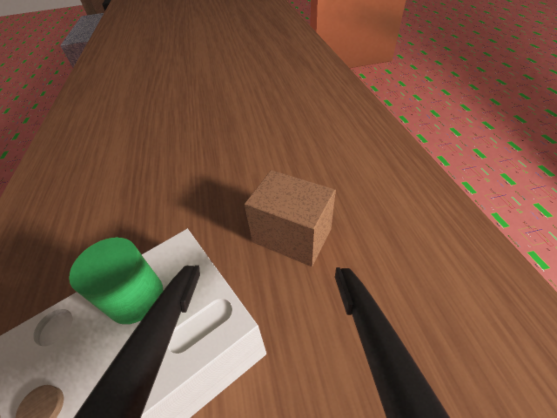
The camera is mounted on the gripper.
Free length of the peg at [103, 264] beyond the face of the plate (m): 0.050 m
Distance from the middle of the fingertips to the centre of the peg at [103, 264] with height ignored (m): 0.111 m
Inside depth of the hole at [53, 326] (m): 0.007 m
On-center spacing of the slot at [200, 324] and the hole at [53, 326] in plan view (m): 0.112 m
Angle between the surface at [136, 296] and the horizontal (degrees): 90 deg
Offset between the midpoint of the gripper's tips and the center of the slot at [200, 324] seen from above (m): 0.055 m
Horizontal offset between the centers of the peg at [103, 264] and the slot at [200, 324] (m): 0.061 m
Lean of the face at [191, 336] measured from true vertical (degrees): 90 deg
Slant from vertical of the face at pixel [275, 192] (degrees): 90 deg
